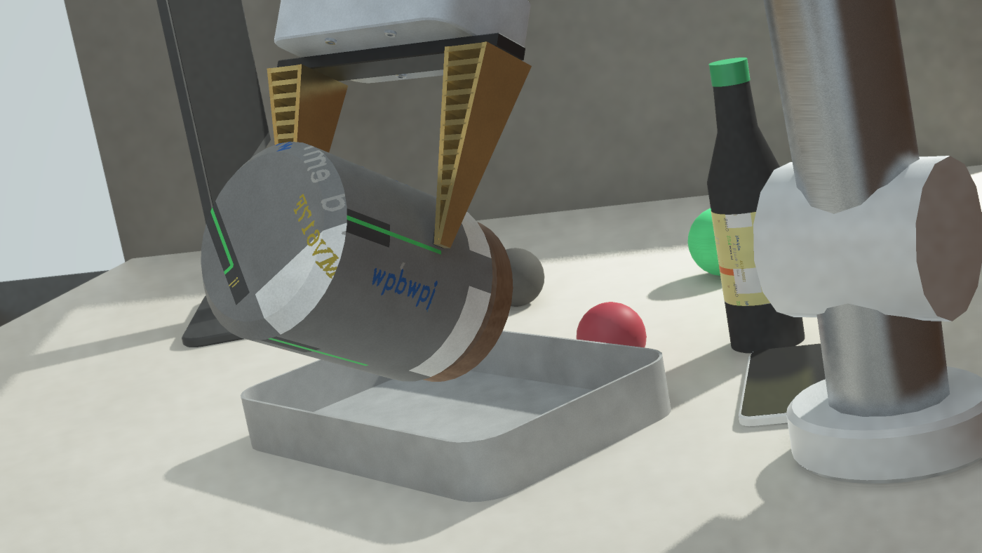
The jar at (351, 269) is at a depth of 0.6 meters.
In camera coordinates, the spot at pixel (510, 318) has a depth of 1.5 meters.
Between the spot at pixel (614, 204) and the bottle at (736, 212), the one that comes first in depth is the bottle at (736, 212).
Out of the spot at pixel (393, 417) and the spot at pixel (785, 292), the one further from the camera is the spot at pixel (393, 417).
The distance between the lens and the spot at pixel (341, 193) is 0.6 meters.
The estimated depth of the tray at (463, 414) from the camera is 1.3 meters.
Of the spot at pixel (270, 462) and the spot at pixel (830, 266), nearest the camera position is the spot at pixel (830, 266).
